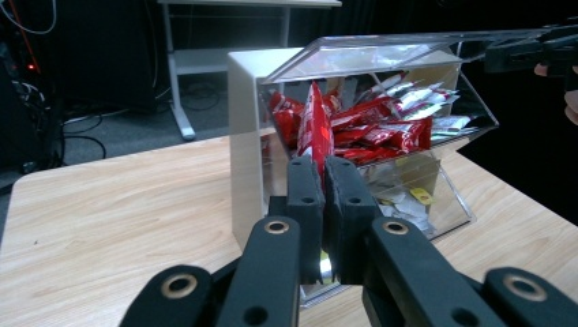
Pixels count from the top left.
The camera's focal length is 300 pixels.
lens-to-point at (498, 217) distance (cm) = 50.3
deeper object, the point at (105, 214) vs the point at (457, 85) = point at (105, 214)
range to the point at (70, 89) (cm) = 168.8
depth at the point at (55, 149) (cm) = 147.9
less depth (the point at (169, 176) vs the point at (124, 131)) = point at (169, 176)
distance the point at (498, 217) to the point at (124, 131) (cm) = 182.6
